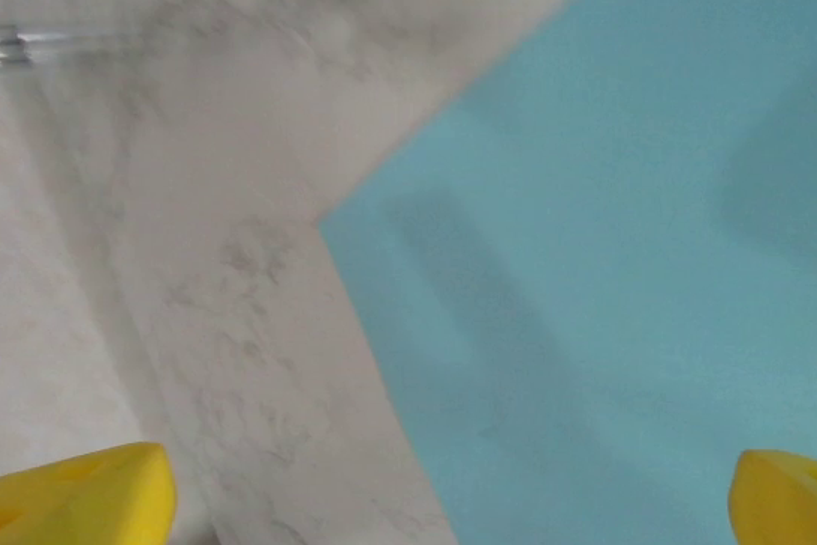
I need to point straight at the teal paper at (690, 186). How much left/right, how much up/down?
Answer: The offset is 1.8 inches to the right and 1.4 inches up.
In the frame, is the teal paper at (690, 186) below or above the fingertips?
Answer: The teal paper at (690, 186) appears above the fingertips in the frame.
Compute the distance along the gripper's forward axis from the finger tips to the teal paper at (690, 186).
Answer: 1.6 inches in the pointing direction.
